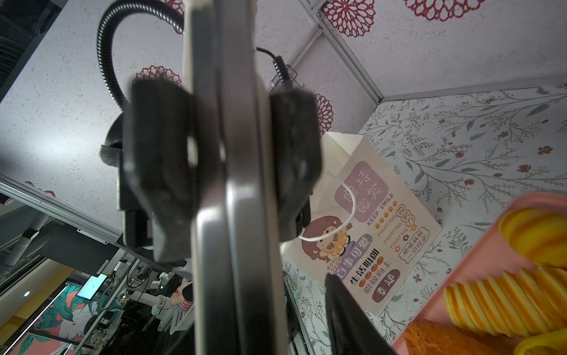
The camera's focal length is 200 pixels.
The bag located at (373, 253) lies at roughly 34.9 centimeters from the camera.
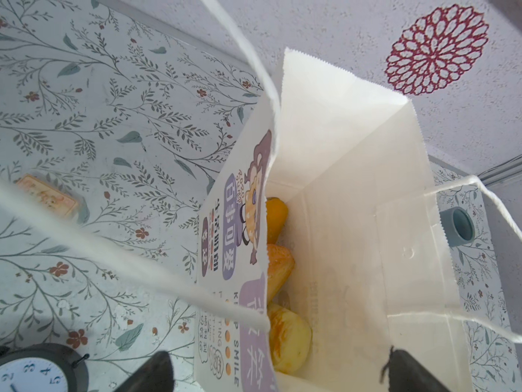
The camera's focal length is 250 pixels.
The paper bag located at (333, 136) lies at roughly 23.3 centimeters from the camera.
